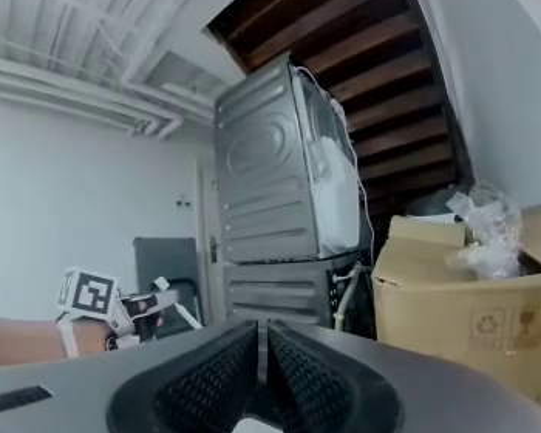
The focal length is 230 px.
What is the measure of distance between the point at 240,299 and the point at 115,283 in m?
0.684

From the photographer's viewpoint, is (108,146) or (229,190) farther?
(108,146)

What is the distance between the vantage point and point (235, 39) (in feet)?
4.634

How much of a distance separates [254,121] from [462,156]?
1.958 metres

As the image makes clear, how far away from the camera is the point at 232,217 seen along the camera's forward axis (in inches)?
39.17

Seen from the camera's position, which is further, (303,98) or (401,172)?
(401,172)

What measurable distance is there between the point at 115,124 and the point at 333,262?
7.504ft

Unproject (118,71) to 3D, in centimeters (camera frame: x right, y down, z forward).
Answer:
(-137.0, -127.2, 164.6)

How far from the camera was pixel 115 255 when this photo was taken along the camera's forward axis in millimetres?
1851

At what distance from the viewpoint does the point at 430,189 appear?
1.989m

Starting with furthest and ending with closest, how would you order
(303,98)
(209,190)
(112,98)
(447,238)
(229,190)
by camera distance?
(209,190), (112,98), (229,190), (303,98), (447,238)

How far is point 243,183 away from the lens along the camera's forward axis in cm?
96.3

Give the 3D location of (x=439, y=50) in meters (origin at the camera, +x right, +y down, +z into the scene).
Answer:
(1.260, -1.211, 1.254)

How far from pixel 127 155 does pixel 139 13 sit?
4.342 ft

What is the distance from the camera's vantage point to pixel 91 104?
1568 millimetres

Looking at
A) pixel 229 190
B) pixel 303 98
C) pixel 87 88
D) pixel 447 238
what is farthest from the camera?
pixel 87 88

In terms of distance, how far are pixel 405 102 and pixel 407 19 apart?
60.8 centimetres

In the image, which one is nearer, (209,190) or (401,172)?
(401,172)

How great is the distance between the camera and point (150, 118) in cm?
198.1

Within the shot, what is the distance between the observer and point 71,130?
5.561ft

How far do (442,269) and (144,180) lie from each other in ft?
8.097

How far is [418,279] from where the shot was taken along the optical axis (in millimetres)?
363

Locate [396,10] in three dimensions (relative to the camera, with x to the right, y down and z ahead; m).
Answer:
(0.811, -1.306, 1.061)
